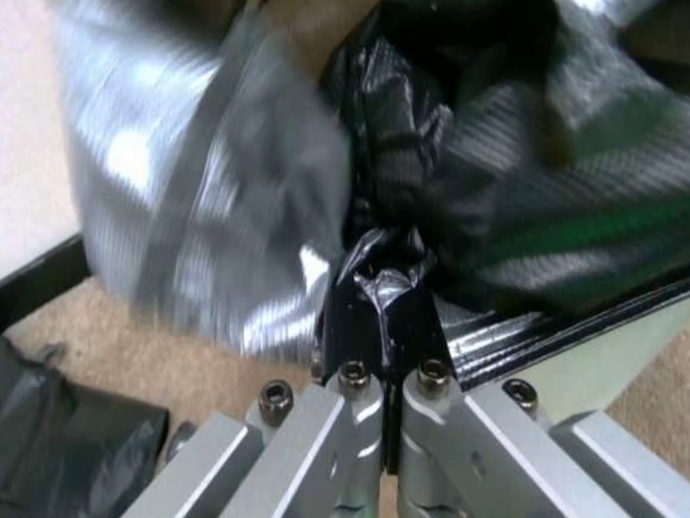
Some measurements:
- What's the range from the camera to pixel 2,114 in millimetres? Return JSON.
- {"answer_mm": 371}
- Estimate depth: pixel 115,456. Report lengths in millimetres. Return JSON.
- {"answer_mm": 359}
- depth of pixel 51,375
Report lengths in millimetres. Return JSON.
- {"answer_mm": 403}
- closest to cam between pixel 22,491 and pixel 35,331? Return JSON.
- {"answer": "pixel 22,491"}
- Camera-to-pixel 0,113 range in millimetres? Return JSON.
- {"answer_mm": 370}
